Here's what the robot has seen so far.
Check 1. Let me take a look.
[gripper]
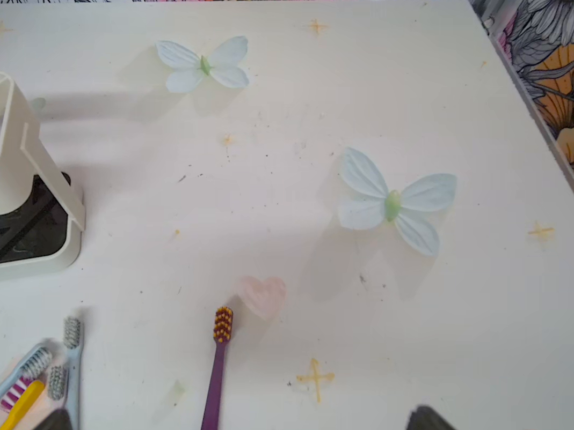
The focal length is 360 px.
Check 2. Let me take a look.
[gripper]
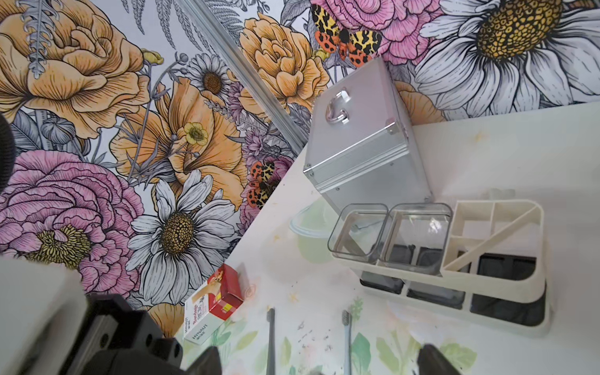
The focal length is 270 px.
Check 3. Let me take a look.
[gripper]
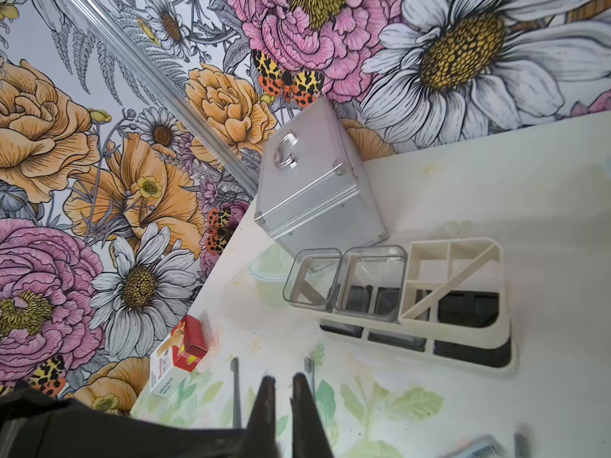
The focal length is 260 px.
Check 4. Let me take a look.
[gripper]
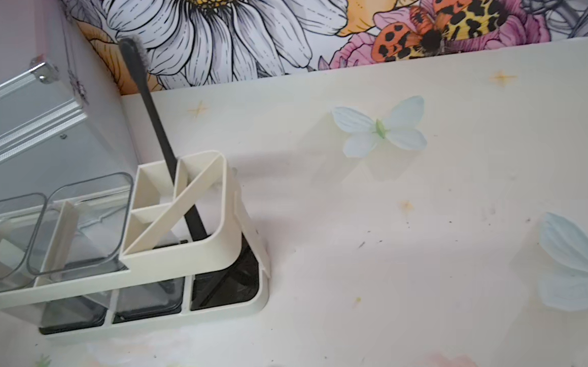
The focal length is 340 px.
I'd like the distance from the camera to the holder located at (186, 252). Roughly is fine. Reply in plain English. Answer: Roughly 22 centimeters from the viewpoint.
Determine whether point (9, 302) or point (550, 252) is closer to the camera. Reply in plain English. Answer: Pretty sure it's point (9, 302).
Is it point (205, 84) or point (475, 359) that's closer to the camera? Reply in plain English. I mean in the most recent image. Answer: Point (475, 359) is in front.
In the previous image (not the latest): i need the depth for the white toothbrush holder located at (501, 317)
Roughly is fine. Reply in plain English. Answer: Close to 21 centimeters.
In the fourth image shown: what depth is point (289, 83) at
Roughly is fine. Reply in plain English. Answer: The depth is 49 centimeters.
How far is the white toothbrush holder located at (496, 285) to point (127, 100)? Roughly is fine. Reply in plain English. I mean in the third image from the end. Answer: Approximately 76 centimeters.
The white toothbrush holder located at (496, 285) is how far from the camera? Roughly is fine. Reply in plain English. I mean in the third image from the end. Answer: Approximately 21 centimeters.
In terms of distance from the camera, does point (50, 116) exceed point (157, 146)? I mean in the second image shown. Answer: No.
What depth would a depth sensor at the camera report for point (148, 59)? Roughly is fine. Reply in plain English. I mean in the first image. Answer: 39 centimeters, roughly.
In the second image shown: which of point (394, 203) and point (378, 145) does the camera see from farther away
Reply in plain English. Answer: Point (394, 203), by depth.
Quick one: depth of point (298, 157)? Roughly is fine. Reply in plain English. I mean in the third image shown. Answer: That's 43 centimeters.
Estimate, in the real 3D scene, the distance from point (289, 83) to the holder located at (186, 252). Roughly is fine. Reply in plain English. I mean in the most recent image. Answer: I get 33 centimeters.
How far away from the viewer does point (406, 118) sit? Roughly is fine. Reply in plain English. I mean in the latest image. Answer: I'd estimate 41 centimeters.
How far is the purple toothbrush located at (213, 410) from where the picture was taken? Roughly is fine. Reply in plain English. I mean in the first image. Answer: Around 24 centimeters.
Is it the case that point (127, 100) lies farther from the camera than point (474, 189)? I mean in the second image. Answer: Yes.
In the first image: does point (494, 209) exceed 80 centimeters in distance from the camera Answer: No.
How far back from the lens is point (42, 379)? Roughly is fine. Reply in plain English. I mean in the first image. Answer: Roughly 23 centimeters.
